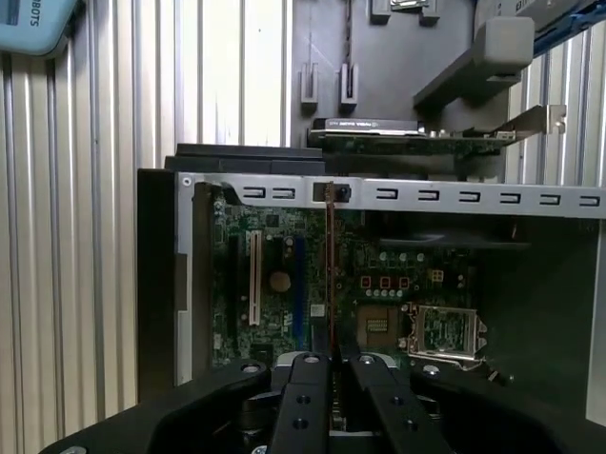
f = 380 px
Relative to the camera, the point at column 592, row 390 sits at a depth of 22.2 centimeters.
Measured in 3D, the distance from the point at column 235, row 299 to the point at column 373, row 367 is 25.2 centimeters.
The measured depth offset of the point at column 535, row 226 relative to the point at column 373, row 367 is 16.0 centimeters.
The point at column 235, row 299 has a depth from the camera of 35.0 centimeters.
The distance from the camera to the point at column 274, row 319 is 35.8 centimeters.
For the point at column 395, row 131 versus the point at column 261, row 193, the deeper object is the point at column 395, row 131.
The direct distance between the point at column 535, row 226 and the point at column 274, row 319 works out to 23.2 centimeters.
